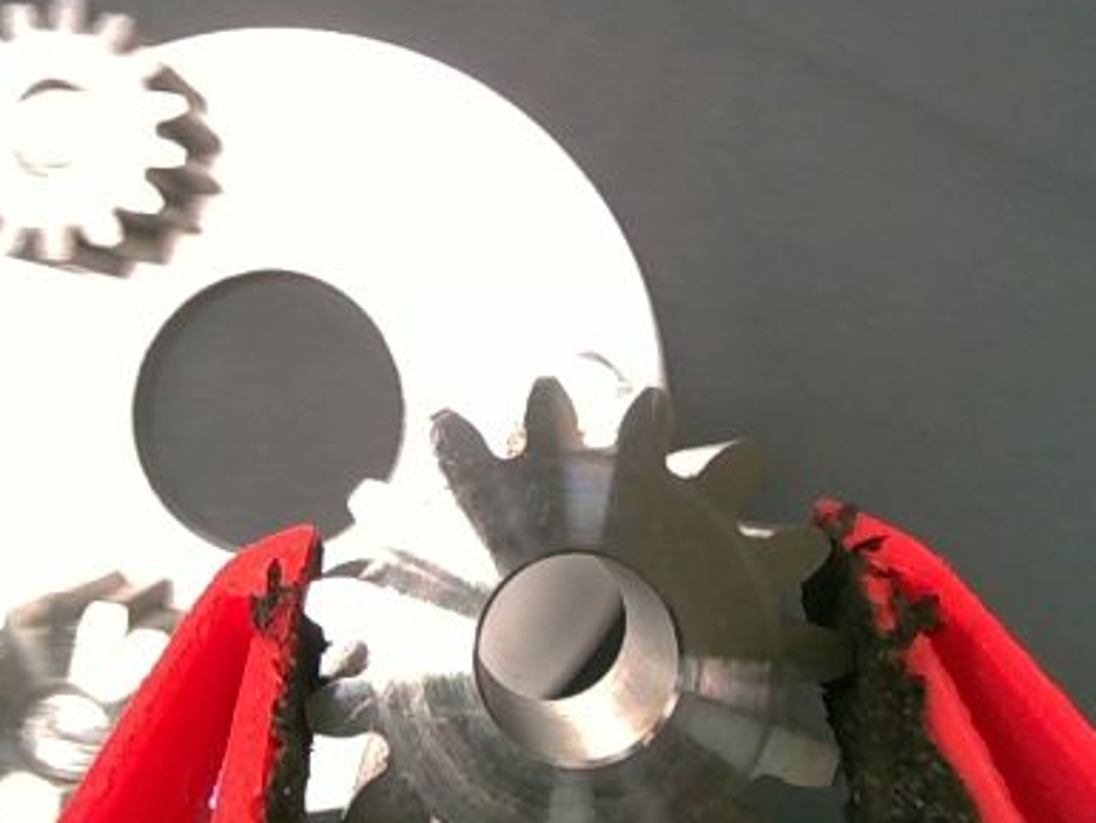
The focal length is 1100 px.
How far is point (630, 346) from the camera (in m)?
0.196
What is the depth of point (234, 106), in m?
0.200
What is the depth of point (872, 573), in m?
0.083
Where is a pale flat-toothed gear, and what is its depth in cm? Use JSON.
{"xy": [582, 676], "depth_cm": 8.6}
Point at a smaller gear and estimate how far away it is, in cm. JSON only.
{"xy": [49, 682], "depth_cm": 16.7}
